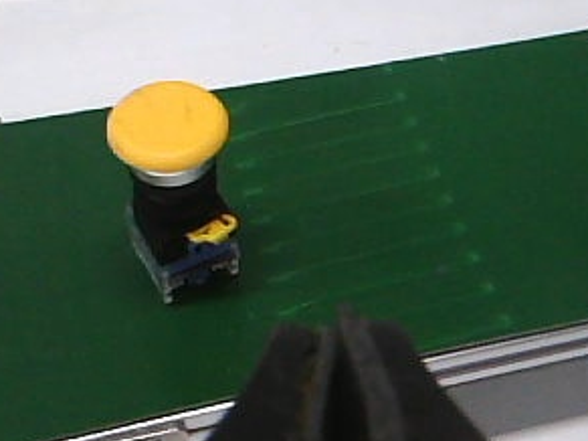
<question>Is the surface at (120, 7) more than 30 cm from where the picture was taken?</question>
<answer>Yes.</answer>
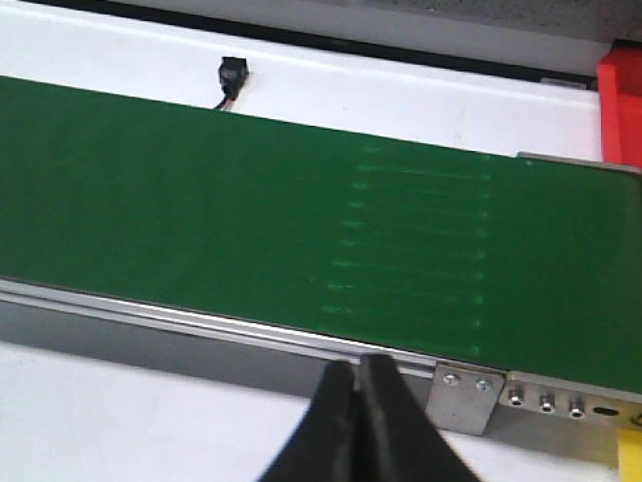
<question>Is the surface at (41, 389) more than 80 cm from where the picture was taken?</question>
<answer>No.</answer>
